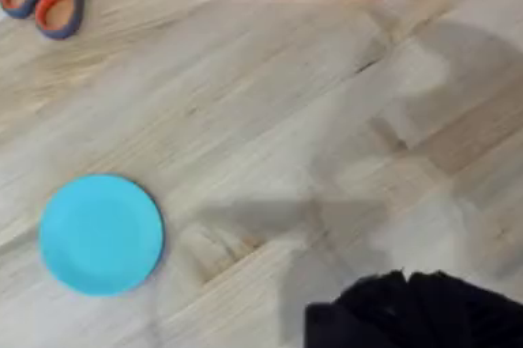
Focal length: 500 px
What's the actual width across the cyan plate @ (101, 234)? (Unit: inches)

Around 4.7 inches

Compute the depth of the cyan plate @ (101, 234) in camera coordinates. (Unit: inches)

Around 18.5 inches

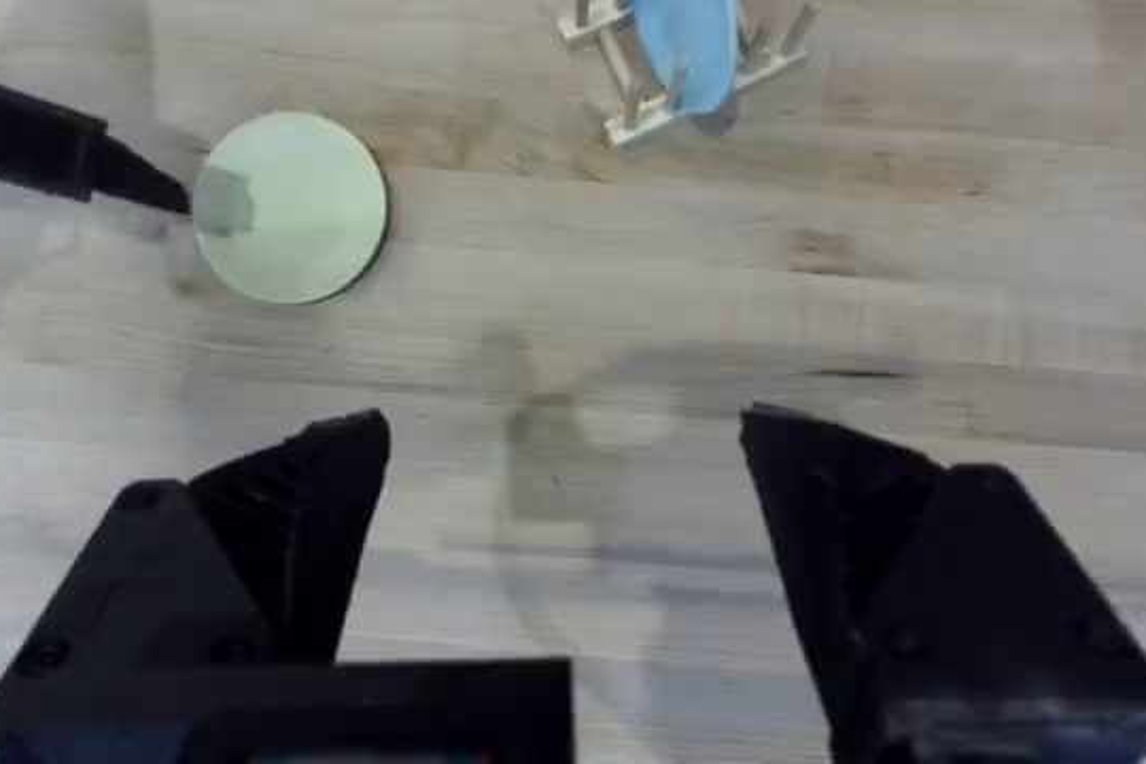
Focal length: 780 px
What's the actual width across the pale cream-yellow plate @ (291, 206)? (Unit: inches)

Around 4.6 inches

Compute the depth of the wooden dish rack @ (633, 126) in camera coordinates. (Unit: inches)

Around 17.8 inches

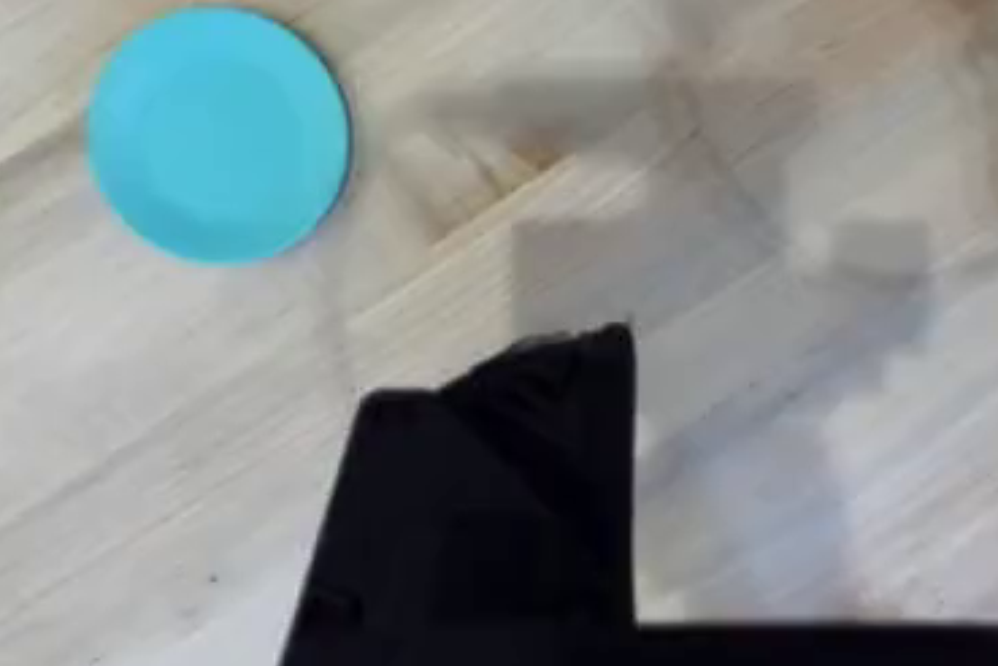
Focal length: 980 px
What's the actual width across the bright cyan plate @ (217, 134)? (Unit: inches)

Around 4.7 inches

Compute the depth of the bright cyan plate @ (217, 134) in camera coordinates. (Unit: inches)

Around 17.6 inches

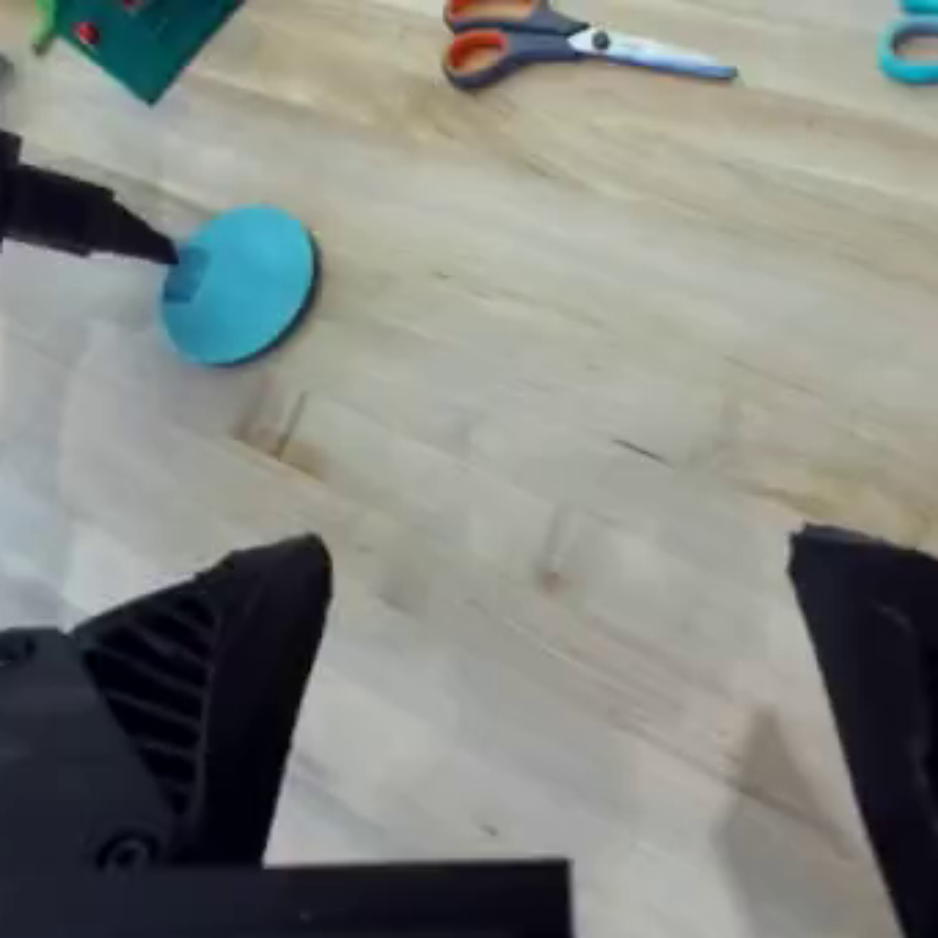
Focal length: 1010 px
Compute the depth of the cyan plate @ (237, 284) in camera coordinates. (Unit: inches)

Around 26.2 inches

